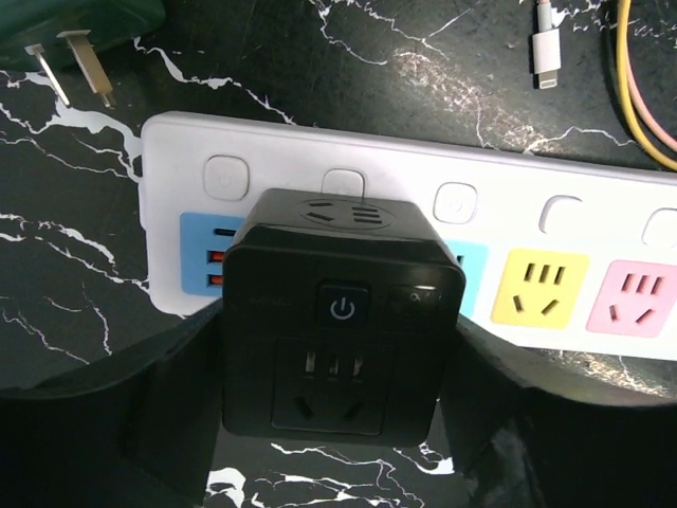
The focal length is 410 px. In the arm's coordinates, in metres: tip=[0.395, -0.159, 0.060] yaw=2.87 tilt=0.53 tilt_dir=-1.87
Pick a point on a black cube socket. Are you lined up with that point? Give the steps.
Black cube socket: at (344, 286)
Where the gripper would land: (334, 311)
Offset right in the image ≈ 0.002 m
Offset up in the image ≈ 0.029 m
Image right, in the arm's axes = (cos(yaw), sin(yaw)) = (cos(2.87), sin(2.87)) = (-0.963, 0.268)
Image up, in the arm's axes = (-sin(yaw), cos(yaw)) = (-0.268, -0.963)
Move = offset right · image right + offset up · image up = 0.002 · (-0.963, 0.268) + 0.029 · (-0.268, -0.963) = (-0.010, -0.027) m
Goal = tip + move = (0.395, -0.159) + (-0.010, -0.027) = (0.385, -0.186) m
Distance to move = √((-0.010)² + (-0.027)²) = 0.029 m
Lined up (within 0.02 m)? 0.029 ≥ 0.02, so no
